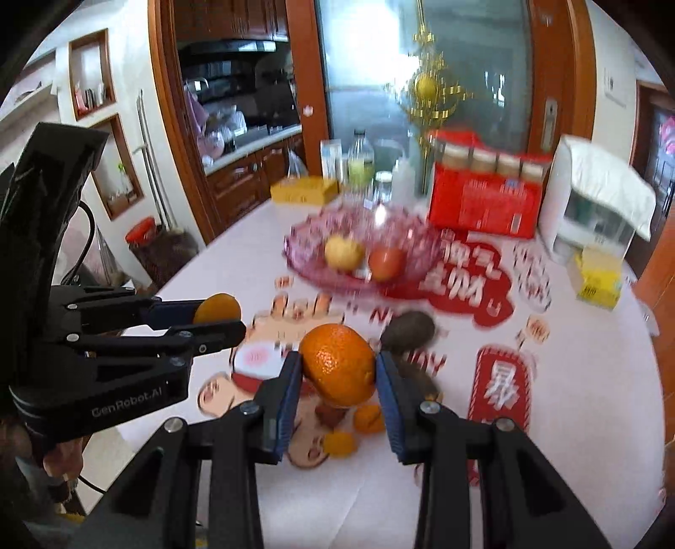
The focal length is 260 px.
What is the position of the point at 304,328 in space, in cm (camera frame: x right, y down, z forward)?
(-5.3, 5.9, 39.3)

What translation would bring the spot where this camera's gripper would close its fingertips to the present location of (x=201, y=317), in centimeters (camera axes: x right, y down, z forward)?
(-8.9, -1.9, 1.9)

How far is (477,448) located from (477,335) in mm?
341

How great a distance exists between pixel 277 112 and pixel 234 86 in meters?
0.513

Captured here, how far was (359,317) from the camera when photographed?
40.1 centimetres

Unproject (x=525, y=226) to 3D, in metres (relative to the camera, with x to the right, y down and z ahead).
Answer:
(0.456, -0.155, 0.493)

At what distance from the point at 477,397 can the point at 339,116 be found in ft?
2.621

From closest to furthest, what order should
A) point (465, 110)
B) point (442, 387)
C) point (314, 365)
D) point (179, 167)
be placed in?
1. point (314, 365)
2. point (442, 387)
3. point (465, 110)
4. point (179, 167)

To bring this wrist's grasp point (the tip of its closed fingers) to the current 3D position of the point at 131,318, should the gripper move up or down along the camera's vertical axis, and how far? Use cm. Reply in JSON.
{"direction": "up", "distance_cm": 1.8}

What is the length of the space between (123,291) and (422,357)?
34.9cm

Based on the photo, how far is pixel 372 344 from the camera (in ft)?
1.195

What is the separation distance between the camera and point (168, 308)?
14.0 centimetres

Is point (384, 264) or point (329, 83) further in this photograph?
point (329, 83)

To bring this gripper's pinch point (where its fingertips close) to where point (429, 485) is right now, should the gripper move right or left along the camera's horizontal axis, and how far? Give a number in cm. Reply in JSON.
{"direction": "right", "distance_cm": 2.2}

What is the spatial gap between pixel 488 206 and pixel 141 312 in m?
0.622

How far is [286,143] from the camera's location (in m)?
1.752

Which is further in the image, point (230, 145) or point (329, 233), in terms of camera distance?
point (230, 145)

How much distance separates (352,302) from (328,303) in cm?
4.1

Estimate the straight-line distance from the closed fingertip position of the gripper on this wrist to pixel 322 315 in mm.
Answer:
283

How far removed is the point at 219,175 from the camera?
51.17 inches

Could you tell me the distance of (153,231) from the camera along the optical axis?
1120mm

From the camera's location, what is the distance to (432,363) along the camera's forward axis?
0.331 metres

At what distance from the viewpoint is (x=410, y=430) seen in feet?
0.229

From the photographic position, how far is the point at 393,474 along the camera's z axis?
232 millimetres

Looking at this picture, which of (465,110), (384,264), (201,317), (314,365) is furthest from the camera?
(465,110)

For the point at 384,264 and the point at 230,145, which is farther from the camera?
the point at 230,145

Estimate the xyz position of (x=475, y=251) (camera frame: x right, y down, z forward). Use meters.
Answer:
(0.296, -0.085, 0.499)
